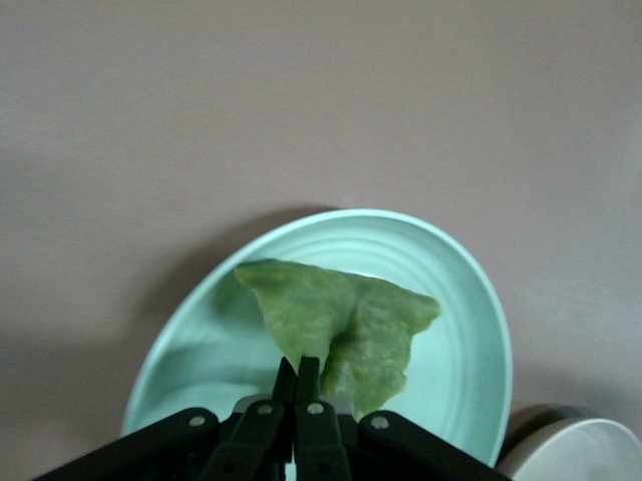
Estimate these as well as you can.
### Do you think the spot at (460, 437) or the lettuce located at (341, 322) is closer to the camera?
lettuce located at (341, 322)

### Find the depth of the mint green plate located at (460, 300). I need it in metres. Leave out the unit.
0.217

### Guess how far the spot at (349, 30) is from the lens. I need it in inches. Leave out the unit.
7.6

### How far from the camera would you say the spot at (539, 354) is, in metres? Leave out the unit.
0.273

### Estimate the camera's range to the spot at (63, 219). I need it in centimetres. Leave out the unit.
14.7

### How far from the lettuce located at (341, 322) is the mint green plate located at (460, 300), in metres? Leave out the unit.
0.088

